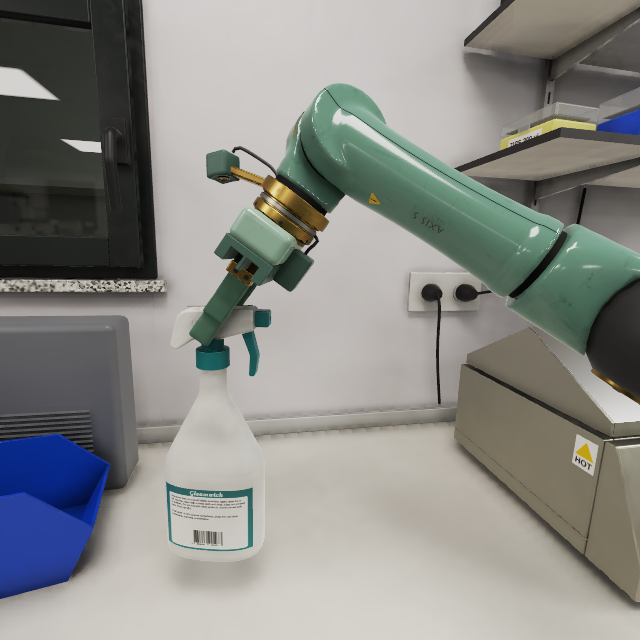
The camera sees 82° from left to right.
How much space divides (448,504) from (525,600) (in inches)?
6.37

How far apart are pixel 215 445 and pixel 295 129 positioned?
30.5 cm

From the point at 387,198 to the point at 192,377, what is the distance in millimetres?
568

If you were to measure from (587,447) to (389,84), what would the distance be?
2.230 ft

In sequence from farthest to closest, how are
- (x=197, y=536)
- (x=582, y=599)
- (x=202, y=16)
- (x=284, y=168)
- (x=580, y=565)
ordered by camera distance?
(x=202, y=16), (x=580, y=565), (x=582, y=599), (x=197, y=536), (x=284, y=168)

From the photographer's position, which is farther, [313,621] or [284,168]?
[313,621]

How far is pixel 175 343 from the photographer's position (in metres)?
0.360

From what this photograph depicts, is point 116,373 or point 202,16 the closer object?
point 116,373

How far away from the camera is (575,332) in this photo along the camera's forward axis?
259mm

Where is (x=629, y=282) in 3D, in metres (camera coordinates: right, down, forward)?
(0.206, -0.025, 0.244)

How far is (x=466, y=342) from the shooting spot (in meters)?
0.833

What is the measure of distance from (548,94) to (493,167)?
0.255 meters

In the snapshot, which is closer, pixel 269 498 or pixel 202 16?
pixel 269 498

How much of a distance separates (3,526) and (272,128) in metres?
0.680

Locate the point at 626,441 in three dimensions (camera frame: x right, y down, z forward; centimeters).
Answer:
(36.1, 14.3, 43.3)

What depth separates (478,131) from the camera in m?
0.747

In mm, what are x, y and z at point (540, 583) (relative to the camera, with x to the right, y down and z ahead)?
(262, 313, 437)

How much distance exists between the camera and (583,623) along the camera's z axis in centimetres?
39.0

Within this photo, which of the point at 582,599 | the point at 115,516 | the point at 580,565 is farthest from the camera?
the point at 115,516

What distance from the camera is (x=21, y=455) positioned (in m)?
0.502

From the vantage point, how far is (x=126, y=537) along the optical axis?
49.0 cm

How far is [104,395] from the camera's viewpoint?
547 millimetres

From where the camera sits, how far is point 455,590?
1.394ft
